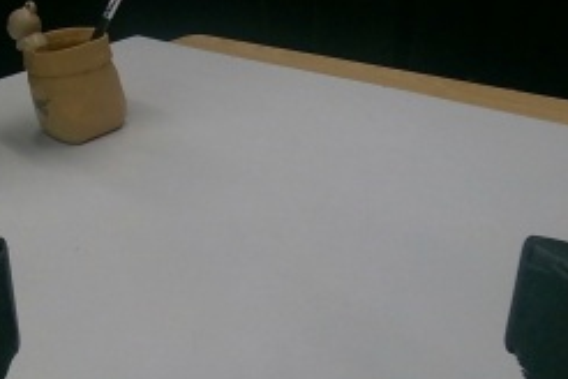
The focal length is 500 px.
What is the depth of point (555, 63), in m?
1.59
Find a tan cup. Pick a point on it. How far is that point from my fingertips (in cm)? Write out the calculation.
Where the fingertips would meet: pixel (253, 248), depth ≈ 11.2 cm
Tan cup: pixel (72, 75), depth ≈ 39.0 cm
Forward = object depth - fingertip depth = 39.0 - 11.2 = 27.8 cm
Right of the fingertips ≈ -11.9 cm
Down from the fingertips ≈ -11.9 cm
Distance = √(forward² + right² + down²) = √(27.8² + (-11.9)² + (-11.9)²) = 32.5 cm
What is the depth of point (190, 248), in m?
0.28
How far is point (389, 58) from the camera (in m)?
1.44
